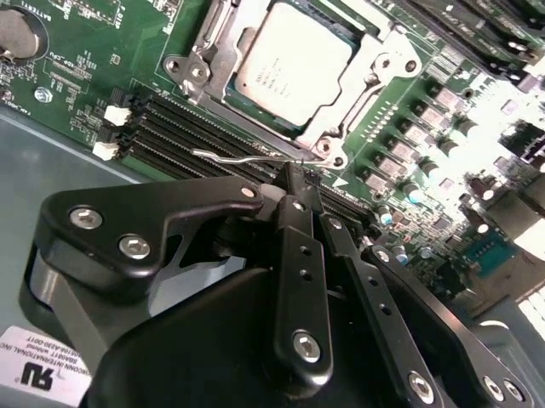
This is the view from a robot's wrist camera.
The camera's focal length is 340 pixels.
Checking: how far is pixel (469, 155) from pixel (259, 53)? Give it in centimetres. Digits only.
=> 12
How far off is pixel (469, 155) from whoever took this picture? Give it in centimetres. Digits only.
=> 17
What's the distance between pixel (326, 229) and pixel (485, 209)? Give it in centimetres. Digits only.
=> 12
